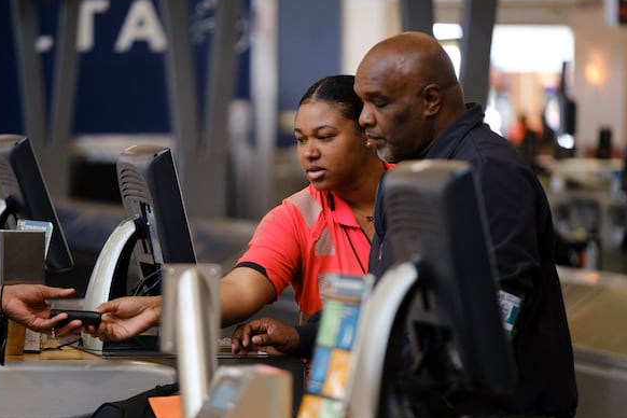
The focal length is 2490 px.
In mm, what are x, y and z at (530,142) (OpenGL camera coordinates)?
(2626, 802, -30077)

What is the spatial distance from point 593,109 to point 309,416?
42661 millimetres

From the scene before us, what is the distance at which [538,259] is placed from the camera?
458cm

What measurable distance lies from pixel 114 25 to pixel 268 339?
2557 cm

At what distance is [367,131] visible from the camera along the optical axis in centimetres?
489

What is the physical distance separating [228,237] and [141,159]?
11576mm

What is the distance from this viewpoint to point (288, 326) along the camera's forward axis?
5.85 metres

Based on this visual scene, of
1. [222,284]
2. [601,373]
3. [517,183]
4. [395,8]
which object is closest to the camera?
[517,183]

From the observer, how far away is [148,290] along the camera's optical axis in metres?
6.40

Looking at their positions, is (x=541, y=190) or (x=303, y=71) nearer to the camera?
(x=541, y=190)

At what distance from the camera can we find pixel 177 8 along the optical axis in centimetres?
1972

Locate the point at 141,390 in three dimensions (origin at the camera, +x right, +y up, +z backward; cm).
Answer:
(-42, -44, -601)

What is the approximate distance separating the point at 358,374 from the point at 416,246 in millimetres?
258

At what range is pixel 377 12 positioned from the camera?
128 ft

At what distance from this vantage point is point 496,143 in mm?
4742

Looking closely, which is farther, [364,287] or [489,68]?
[489,68]

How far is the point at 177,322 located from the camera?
4.05m

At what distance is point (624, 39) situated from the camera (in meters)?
46.0

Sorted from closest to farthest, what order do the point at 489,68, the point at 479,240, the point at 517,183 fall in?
1. the point at 479,240
2. the point at 517,183
3. the point at 489,68

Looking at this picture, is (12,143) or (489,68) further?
(489,68)

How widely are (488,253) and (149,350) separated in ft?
9.98

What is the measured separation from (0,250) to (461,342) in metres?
2.54

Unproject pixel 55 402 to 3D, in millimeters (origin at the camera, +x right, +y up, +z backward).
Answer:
(-610, -457, -5875)
